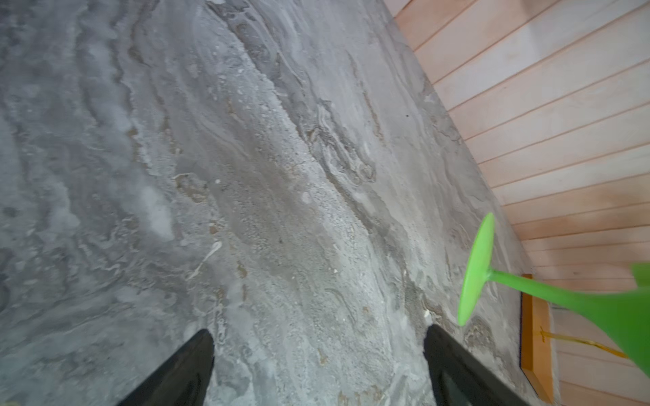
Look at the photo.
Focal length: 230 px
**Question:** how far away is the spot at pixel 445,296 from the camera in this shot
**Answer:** 12.7 in from the camera.

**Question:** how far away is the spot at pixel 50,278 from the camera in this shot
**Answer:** 4.3 in from the camera.

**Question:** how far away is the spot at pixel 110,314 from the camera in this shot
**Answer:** 4.8 in from the camera.

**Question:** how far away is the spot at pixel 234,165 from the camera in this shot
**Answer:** 6.9 in from the camera.

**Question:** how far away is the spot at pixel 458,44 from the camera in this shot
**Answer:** 15.8 in from the camera.

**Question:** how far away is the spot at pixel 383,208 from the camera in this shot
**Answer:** 10.9 in from the camera.

